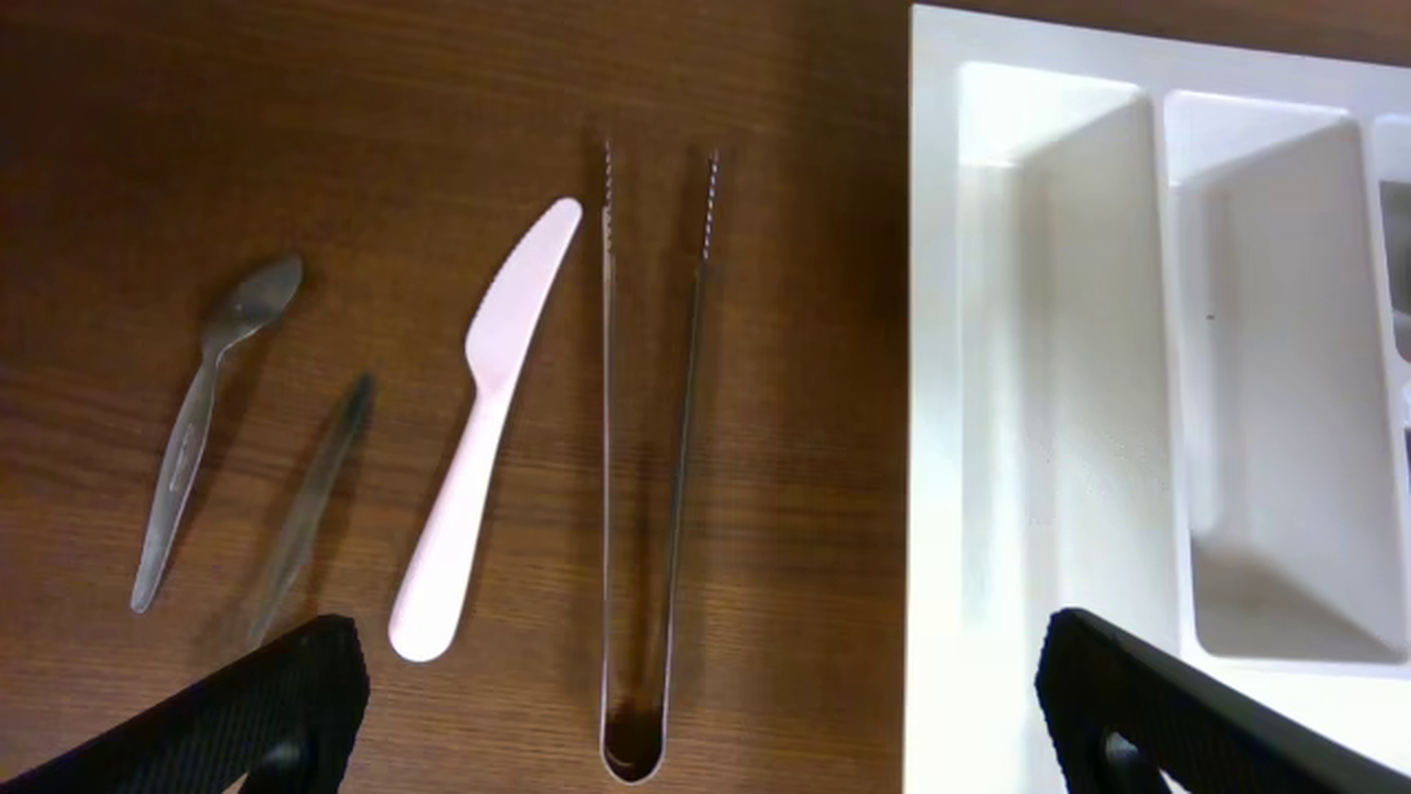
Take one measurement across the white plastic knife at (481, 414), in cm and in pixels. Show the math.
Real span: about 16.4 cm
Edges: (409, 657), (542, 214)
Span in the image = sqrt((542 - 409)^2 + (657 - 214)^2) = 463 px
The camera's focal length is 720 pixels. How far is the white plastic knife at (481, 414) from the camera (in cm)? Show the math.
Distance = focal length * real span / span in the image = 720 * 16.4 / 463 = 25.5 cm
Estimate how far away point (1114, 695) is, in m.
0.079
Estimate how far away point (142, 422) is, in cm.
24.5
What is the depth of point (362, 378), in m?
0.256
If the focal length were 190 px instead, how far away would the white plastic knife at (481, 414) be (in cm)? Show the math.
Distance = focal length * real span / span in the image = 190 * 16.4 / 463 = 6.7 cm
